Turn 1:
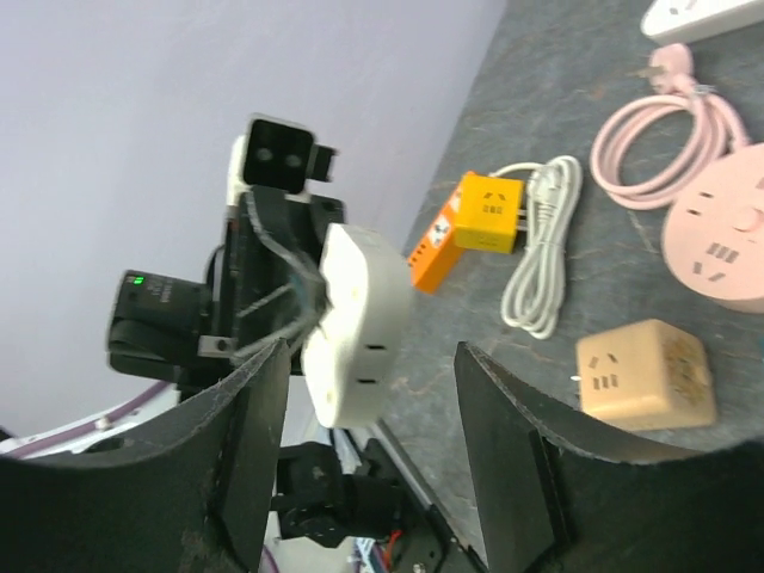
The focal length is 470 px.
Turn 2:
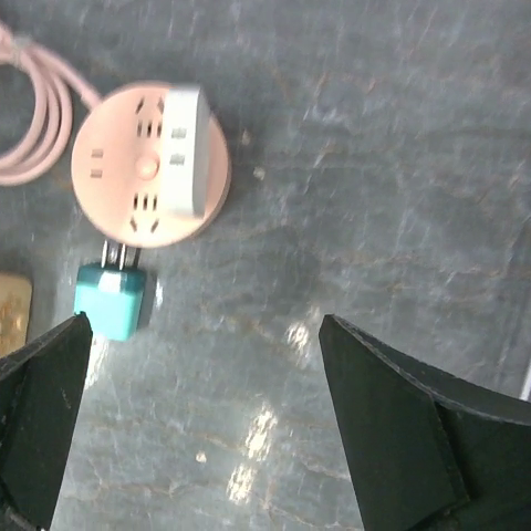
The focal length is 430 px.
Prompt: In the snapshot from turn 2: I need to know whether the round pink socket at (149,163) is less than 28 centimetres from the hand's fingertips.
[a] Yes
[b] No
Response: [a] Yes

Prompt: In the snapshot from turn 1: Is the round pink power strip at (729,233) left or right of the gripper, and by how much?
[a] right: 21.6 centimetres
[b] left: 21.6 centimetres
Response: [a] right: 21.6 centimetres

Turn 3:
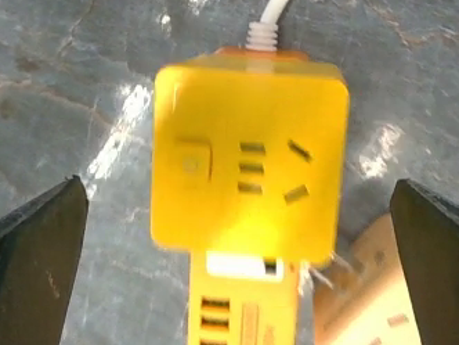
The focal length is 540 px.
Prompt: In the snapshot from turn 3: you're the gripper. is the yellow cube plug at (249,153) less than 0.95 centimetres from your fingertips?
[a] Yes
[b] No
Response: [b] No

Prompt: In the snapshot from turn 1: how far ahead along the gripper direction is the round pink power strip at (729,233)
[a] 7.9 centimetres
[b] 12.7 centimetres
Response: [b] 12.7 centimetres

